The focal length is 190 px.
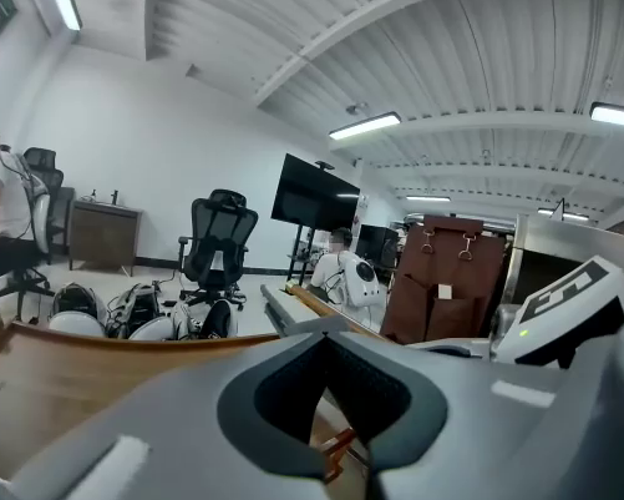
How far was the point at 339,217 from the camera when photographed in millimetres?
2448

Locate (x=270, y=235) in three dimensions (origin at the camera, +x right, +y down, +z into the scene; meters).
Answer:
(-0.698, -0.252, 3.134)

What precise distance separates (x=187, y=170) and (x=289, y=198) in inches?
60.16

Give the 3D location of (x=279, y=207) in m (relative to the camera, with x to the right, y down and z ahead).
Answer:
(-0.336, -0.436, 1.889)

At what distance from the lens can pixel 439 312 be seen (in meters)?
0.378

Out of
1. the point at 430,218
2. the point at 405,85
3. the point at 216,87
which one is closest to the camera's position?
the point at 430,218

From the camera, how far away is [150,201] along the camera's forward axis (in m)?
1.922

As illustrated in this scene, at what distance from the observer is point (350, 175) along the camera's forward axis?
410.3 cm

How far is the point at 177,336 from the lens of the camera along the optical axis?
0.820 meters

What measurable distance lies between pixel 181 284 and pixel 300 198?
5.515 ft

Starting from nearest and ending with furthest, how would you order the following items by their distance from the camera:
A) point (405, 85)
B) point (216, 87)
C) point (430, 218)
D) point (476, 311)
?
1. point (476, 311)
2. point (430, 218)
3. point (405, 85)
4. point (216, 87)

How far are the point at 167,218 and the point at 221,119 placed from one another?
1589 millimetres

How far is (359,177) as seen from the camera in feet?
13.190

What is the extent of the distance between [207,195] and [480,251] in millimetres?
2858

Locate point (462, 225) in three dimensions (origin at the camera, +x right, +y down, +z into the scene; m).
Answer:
(0.366, -0.058, 0.377)

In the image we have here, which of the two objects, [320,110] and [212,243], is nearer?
[212,243]

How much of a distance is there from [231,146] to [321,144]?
181.9 centimetres

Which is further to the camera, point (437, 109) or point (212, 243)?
point (437, 109)

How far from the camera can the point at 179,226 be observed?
2239 millimetres

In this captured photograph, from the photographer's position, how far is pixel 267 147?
2759mm

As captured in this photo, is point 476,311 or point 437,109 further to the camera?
point 437,109

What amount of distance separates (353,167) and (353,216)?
214.3cm

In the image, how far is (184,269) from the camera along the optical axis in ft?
4.330
